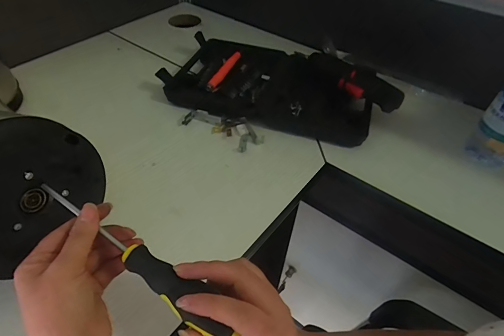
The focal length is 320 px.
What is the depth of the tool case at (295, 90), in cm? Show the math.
Endpoints: (188, 60), (394, 110)
Real span ≈ 37.0 cm
Apparent span = √((394 - 188)² + (110 - 60)²) = 212 px
Depth = focal length × real span / apparent span = 320 × 37.0 / 212 = 55.8 cm
